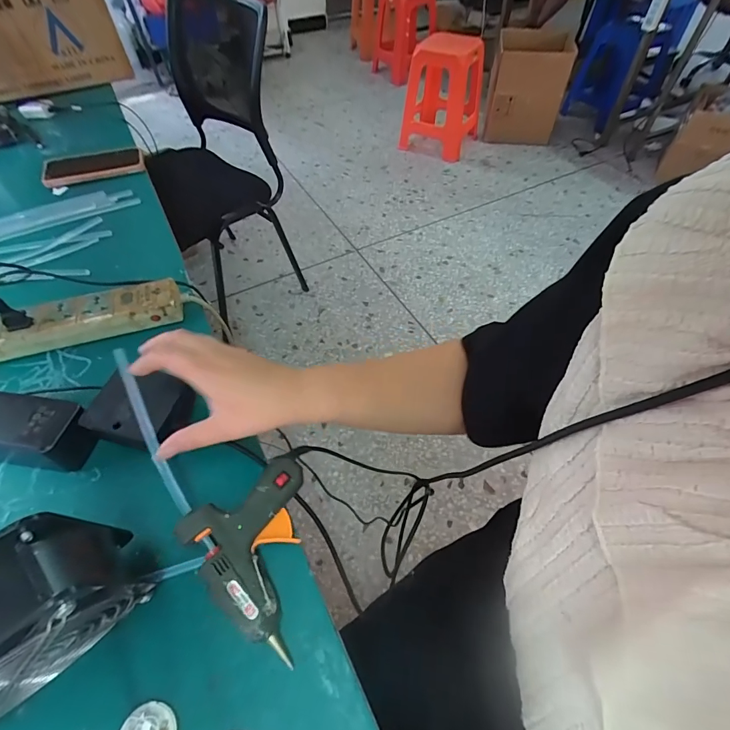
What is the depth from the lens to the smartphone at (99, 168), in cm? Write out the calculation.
Opposite edges: (41, 176), (143, 159)
Physical span across the line of sight ≈ 17.7 cm
Span in pixels = √((143 - 41)² + (176 - 159)²) = 103 px
Focal length ≈ 390 px
Depth = focal length × physical span / span in pixels = 390 × 17.7 / 103 = 67.0 cm
